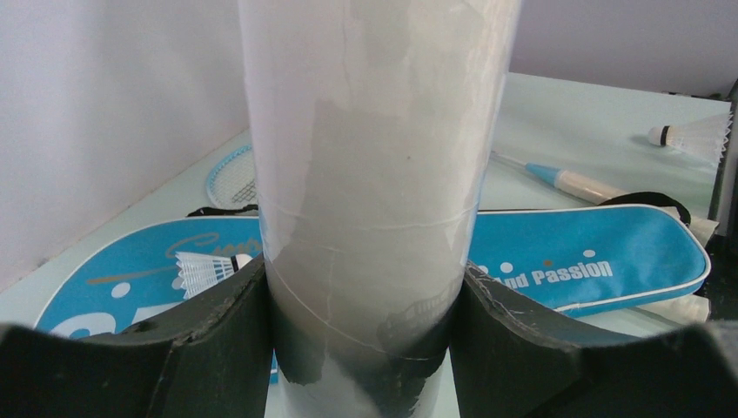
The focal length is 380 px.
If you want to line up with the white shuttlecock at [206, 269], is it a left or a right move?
left

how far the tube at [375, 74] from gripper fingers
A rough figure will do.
around 9 centimeters

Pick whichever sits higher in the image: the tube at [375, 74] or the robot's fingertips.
the tube at [375, 74]

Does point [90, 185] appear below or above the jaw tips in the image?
above

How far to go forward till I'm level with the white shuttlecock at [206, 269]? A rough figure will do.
around 14 centimeters

